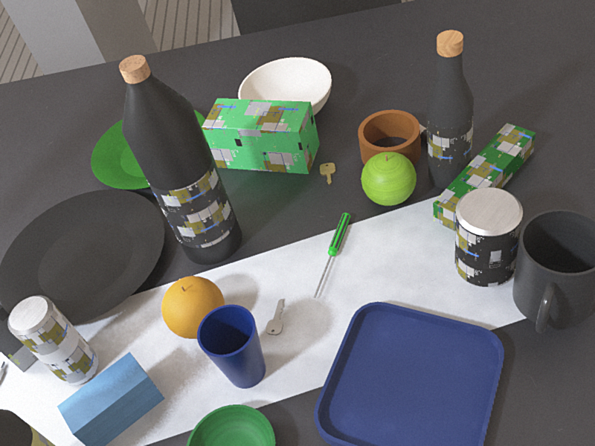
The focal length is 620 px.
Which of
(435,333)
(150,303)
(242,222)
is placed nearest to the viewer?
(435,333)

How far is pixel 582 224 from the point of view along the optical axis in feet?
2.275

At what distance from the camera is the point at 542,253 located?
752mm

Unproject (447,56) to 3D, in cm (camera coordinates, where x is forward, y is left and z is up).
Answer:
(73.6, -17.8, 19.8)

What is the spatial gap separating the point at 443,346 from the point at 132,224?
49.8cm

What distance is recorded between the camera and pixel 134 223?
37.16 inches

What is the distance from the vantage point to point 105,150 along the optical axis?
1.065 m

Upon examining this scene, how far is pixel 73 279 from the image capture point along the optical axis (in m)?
0.899

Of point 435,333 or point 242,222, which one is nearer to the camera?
point 435,333

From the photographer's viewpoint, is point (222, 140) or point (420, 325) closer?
point (420, 325)

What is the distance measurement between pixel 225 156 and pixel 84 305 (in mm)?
309

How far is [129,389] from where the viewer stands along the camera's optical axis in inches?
27.60

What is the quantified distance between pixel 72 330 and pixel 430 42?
30.75 inches

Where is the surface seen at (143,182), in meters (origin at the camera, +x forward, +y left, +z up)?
(0.996, 0.248, 0.065)

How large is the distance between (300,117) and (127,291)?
1.148ft

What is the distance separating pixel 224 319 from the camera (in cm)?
71.6

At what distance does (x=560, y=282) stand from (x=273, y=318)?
344 millimetres

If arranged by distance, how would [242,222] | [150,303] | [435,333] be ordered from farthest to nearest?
[242,222]
[150,303]
[435,333]

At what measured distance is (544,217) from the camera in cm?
70.1

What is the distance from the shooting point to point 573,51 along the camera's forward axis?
1.032 metres

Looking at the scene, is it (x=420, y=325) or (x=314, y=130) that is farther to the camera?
(x=314, y=130)

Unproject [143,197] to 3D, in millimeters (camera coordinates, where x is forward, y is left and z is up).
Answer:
(962, 239, 40)

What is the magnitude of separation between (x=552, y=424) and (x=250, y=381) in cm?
33.3
